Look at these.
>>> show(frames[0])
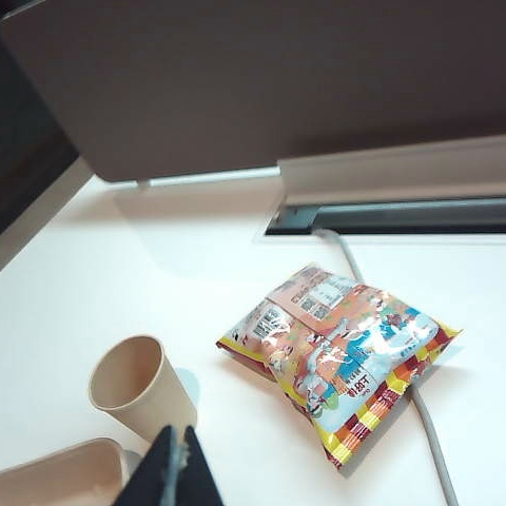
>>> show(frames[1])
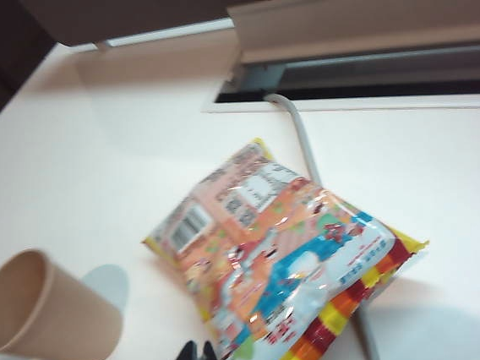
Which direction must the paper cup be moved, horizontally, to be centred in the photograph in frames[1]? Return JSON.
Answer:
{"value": "right"}
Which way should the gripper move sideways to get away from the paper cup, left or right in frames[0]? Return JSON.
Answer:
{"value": "right"}
